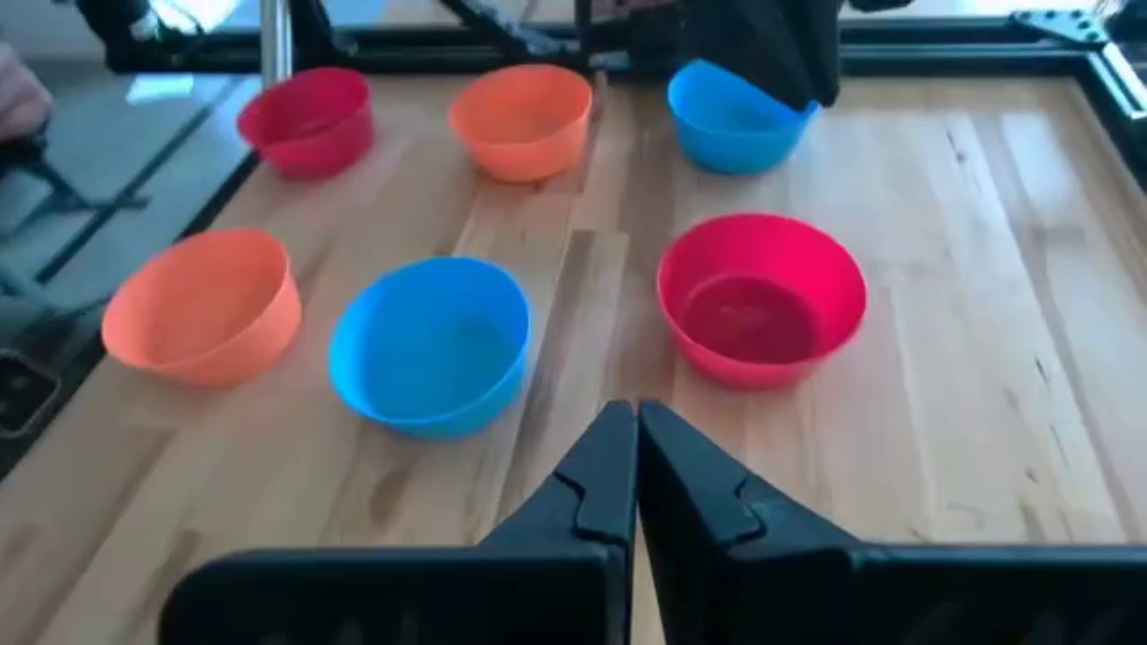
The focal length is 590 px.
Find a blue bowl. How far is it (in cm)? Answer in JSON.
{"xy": [432, 332], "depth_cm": 39.5}
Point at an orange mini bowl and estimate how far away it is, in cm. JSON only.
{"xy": [205, 312], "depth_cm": 42.0}
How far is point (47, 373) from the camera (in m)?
0.379
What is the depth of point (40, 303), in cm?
40.4
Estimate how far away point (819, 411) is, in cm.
33.8
